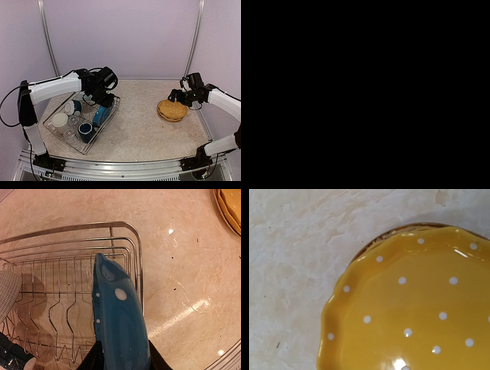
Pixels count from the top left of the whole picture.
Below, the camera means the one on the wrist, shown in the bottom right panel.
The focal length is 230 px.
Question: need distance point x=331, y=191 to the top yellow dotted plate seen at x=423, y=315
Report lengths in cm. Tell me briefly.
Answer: The distance from point x=331, y=191 to the top yellow dotted plate seen at x=423, y=315 is 21.1 centimetres.

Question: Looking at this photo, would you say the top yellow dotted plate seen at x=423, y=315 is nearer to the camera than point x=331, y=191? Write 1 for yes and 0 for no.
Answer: 1

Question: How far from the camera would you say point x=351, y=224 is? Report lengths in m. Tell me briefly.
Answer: The depth of point x=351, y=224 is 0.278 metres.

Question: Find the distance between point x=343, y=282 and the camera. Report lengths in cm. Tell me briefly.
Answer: From the viewpoint of this photo, point x=343, y=282 is 21.3 centimetres away.

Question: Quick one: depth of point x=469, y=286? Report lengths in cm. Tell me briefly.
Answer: The distance from the camera to point x=469, y=286 is 18.2 centimetres.

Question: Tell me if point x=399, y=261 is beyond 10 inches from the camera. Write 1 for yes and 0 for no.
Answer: 0

